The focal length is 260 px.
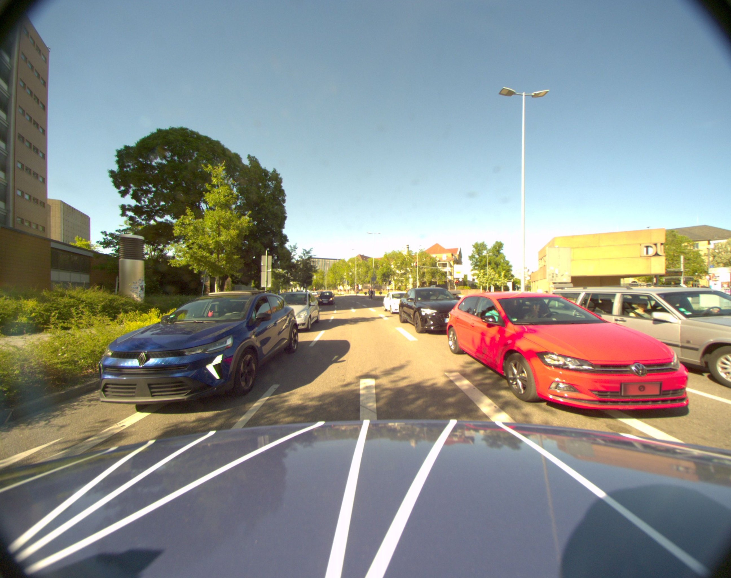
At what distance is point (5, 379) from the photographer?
11.8ft

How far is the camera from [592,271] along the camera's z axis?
2874cm

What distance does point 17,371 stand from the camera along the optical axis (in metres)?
3.95

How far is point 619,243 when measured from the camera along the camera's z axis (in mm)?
27720

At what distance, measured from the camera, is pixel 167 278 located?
114 ft

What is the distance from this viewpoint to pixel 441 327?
8.15 metres

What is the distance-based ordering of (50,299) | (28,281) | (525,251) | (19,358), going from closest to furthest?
(19,358), (50,299), (525,251), (28,281)

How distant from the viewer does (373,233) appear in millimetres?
48226

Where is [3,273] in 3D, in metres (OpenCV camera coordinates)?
(-19.87, -1.00, 14.02)

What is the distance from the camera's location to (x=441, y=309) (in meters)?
8.53

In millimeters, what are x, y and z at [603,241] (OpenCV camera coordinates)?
(26125, -5587, 28281)

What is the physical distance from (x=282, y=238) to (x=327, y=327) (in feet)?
74.0

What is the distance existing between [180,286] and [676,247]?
5027 inches

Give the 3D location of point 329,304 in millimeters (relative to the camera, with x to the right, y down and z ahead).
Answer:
(-4457, 1518, 30714)

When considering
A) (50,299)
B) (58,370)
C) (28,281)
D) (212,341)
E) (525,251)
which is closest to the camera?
(212,341)

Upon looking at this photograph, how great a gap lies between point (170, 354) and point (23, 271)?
21.9 m

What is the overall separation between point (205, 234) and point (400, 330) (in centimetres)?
843

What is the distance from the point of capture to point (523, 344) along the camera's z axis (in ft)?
11.1

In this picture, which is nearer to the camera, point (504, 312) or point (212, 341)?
point (212, 341)

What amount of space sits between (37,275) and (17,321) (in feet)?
40.3

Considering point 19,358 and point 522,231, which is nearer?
point 19,358

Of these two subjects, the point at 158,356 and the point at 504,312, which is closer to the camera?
the point at 158,356

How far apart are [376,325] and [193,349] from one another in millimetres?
9412
